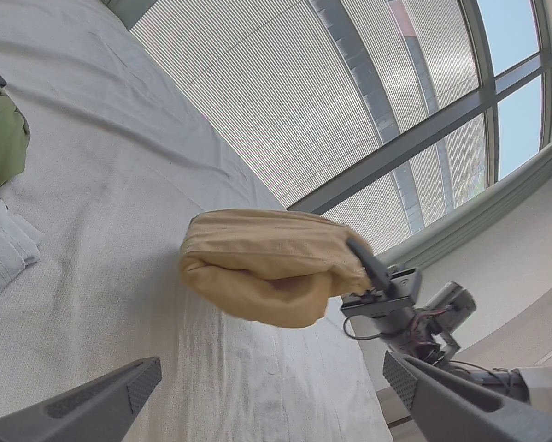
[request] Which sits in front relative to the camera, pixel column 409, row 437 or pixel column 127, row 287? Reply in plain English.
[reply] Pixel column 127, row 287 is nearer.
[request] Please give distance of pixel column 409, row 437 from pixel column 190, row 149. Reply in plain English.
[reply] About 286.9 centimeters.
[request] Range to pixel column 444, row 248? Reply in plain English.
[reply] Depth: 179.3 centimeters.
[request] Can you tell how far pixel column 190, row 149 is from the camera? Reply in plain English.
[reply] Maybe 63.8 centimeters.
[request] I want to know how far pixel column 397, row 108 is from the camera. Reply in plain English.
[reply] That's 126.4 centimeters.
